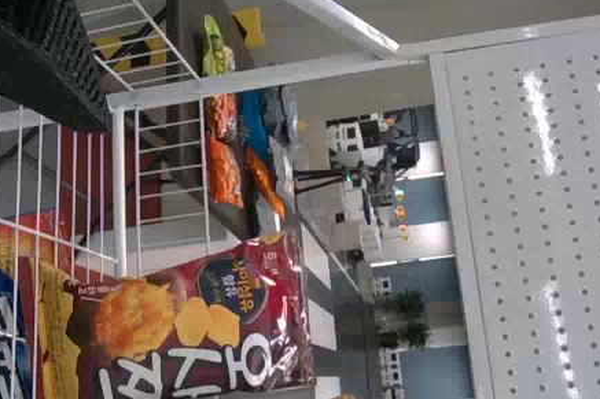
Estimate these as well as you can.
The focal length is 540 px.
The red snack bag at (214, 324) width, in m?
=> approx. 0.11 meters
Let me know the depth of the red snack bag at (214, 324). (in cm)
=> approx. 48 centimeters
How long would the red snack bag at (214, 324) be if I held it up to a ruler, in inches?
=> approx. 8 inches
